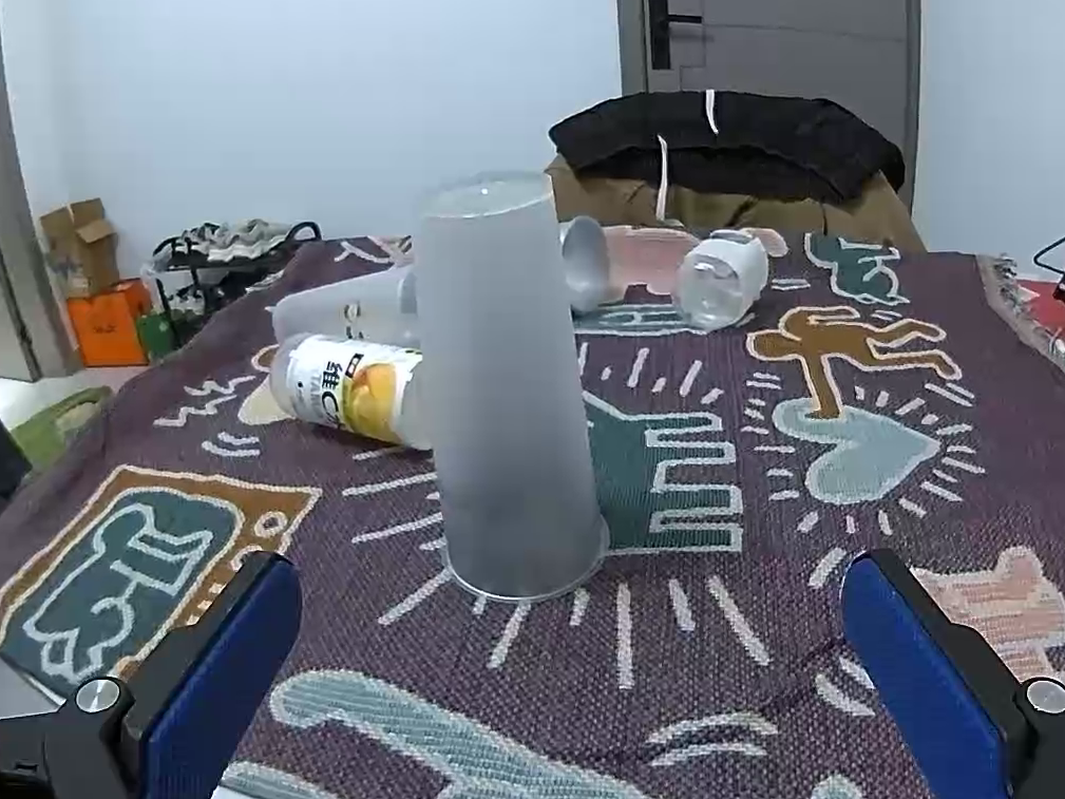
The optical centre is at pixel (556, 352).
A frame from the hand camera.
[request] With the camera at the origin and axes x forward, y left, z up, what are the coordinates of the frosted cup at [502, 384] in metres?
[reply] (0.258, 0.026, -0.006)
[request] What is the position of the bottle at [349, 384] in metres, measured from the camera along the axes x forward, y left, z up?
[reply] (0.392, 0.137, -0.009)
